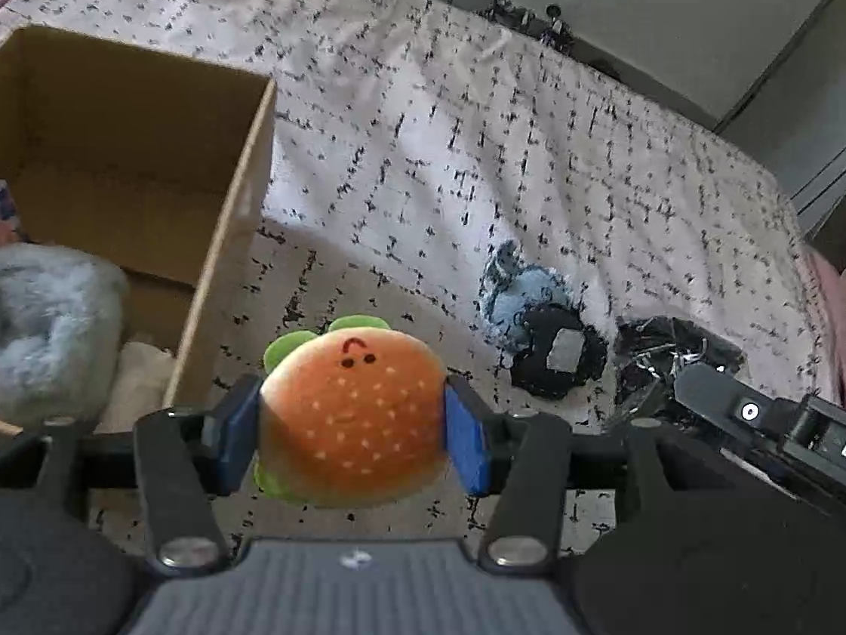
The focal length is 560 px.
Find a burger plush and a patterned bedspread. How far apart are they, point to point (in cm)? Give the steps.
Burger plush: pixel (351, 398), depth ~ 12.2 cm
Patterned bedspread: pixel (435, 136), depth ~ 41.0 cm
Difference in the image plane ~ 13.5 cm
Depth difference = 41.0 - 12.2 = 28.8 cm
Straight-line distance = sqrt(difference in the image plane**2 + depth difference**2) = sqrt(13.5**2 + 28.8**2) = 31.8 cm
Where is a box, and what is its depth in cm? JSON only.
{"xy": [133, 156], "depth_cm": 30.1}
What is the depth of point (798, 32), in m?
1.098
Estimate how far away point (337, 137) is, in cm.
38.5
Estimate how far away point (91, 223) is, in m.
0.289
